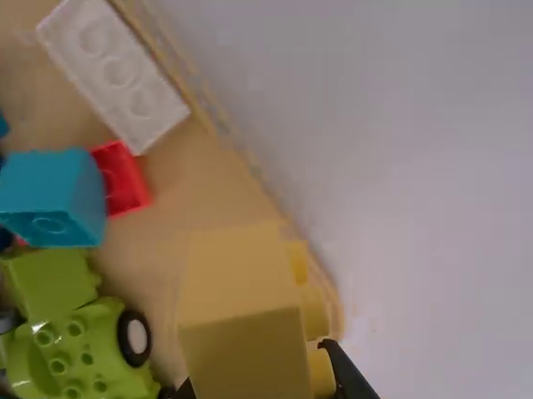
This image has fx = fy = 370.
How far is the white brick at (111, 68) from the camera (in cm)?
16.1
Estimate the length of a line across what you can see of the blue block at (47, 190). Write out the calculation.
Physical span ≈ 4.1 cm
Edges: (47, 152), (47, 247)
Span in the image = 247 - 152 = 95 px
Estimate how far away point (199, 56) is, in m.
0.166
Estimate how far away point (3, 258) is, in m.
0.166
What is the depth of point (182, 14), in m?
0.163
